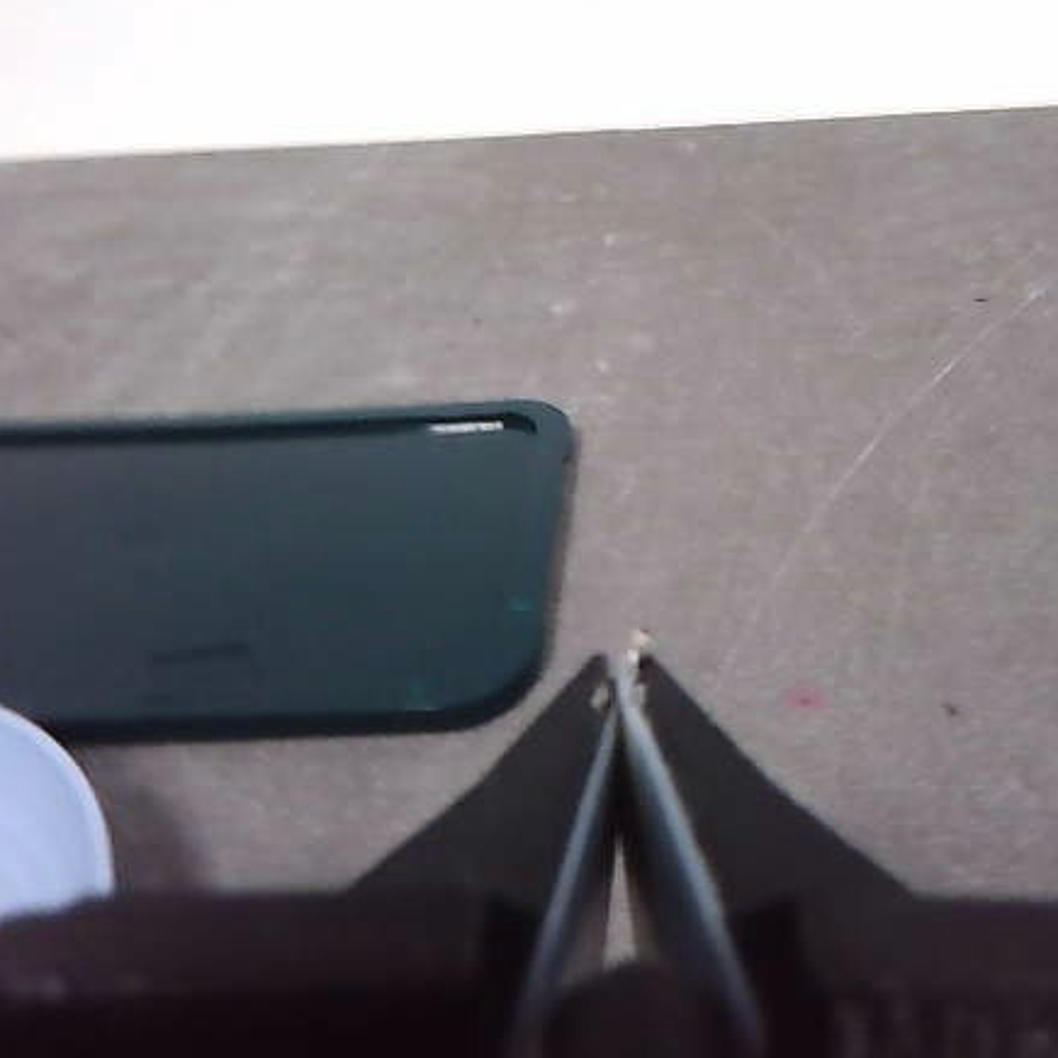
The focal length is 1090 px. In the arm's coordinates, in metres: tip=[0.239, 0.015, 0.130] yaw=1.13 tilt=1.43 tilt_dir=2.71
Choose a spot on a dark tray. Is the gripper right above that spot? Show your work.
Dark tray: pixel (188, 570)
Going straight down, the gripper lands: below the image
Error right in the image ≈ -0.141 m
Error up in the image ≈ 0.191 m
Image right, in the arm's axes = (cos(yaw), sin(yaw)) = (cos(1.13), sin(1.13)) = (0.427, 0.904)
Image up, in the arm's axes = (-sin(yaw), cos(yaw)) = (-0.904, 0.427)
Move = error right × image right + error up × image up = -0.141 × (0.427, 0.904) + 0.191 × (-0.904, 0.427) = (-0.233, -0.046) m
Target = tip + move = (0.239, 0.015) + (-0.233, -0.046) = (0.006, -0.031) m
Distance to move = √((-0.233)² + (-0.046)²) = 0.237 m
Lined up (within 0.02 m)? 0.237 ≥ 0.02, so no
